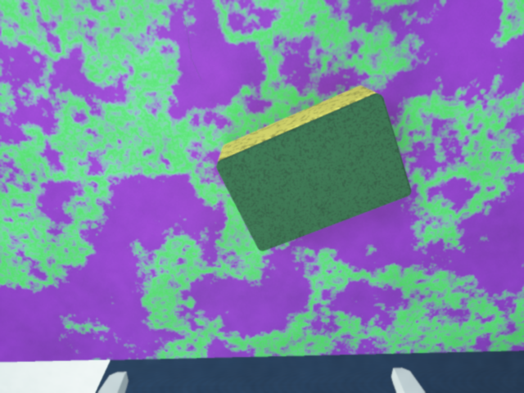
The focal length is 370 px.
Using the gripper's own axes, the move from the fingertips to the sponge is 3.2 centimetres right, 1.9 centimetres up and 11.7 centimetres forward.
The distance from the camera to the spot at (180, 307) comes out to 29.2 centimetres.
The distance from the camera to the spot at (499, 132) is 23.7 centimetres.
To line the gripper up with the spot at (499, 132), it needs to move 15.6 centimetres right.
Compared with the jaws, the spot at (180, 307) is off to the left.
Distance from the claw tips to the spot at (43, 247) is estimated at 22.9 centimetres.
